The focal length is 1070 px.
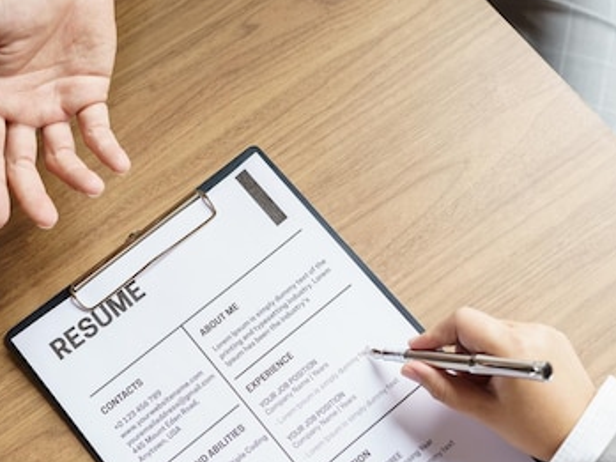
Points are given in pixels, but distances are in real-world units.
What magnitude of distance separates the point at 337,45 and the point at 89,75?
0.72ft

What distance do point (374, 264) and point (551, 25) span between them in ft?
1.68

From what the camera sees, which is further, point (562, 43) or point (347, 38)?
point (562, 43)

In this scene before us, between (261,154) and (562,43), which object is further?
(562,43)

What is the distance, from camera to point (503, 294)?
89 cm

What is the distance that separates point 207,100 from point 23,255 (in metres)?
0.21

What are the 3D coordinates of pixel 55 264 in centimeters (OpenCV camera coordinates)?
(-21, 3, 91)

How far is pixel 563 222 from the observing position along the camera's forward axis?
90 cm

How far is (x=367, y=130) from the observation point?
938 millimetres

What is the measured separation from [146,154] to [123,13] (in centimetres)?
14

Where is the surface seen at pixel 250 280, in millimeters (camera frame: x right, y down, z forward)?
(-48, 42, 899)

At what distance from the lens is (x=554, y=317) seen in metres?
0.88

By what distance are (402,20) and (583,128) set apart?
19 cm

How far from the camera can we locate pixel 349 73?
954mm

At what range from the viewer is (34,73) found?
0.95m

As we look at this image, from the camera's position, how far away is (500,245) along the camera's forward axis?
35.4 inches

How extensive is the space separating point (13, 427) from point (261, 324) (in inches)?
8.5

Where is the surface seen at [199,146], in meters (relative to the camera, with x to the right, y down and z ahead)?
(-0.09, -0.07, 0.94)

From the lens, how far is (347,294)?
891 mm

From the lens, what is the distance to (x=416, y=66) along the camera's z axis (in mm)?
957

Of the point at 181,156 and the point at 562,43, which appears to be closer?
the point at 181,156
